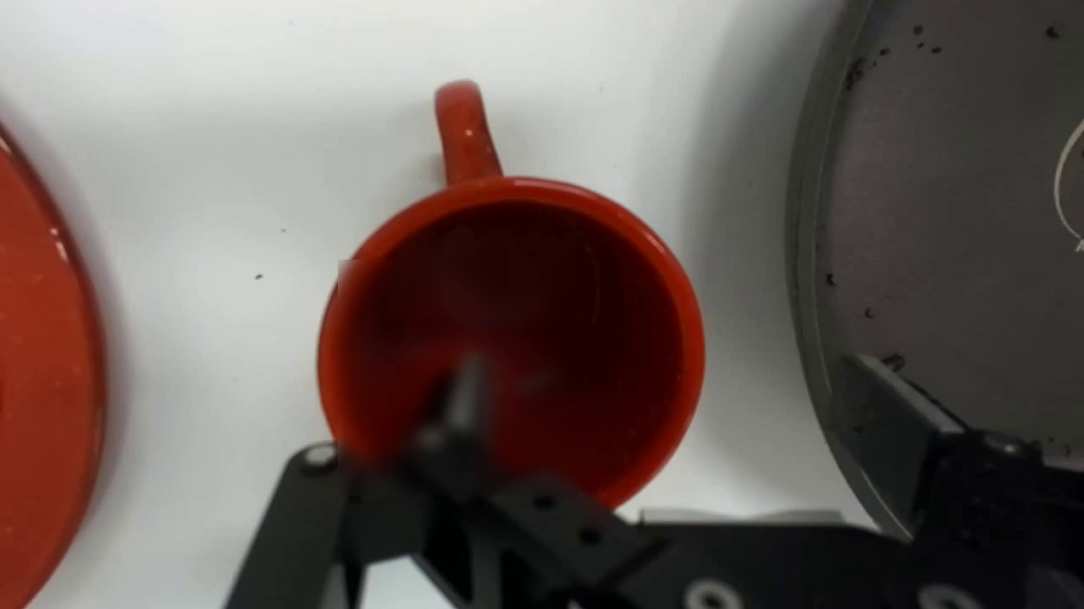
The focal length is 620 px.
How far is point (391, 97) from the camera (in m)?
0.209
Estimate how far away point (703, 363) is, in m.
0.148
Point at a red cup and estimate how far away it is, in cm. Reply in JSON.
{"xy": [513, 271], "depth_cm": 22.0}
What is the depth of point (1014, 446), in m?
0.114
